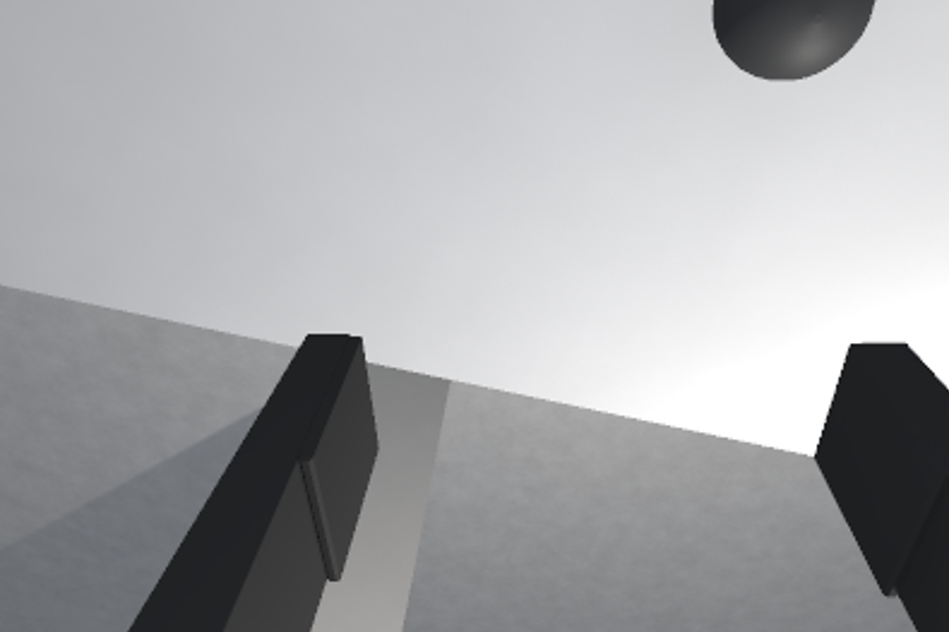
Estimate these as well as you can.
**my fingertips and the point at (231, 277), less than 460 millimetres apart? Answer yes or no.**
Yes.

**What lateral offset do the fingertips have to make up to be aligned with the ball at (794, 1)?**
Right: 52 millimetres.

**Looking down the gripper's axis, how far ahead of the tips is the ball at (794, 1)?**
90 millimetres.

**From the camera's perspective on the wrist, up or down to point at the ball at (794, 1)?**
Up.

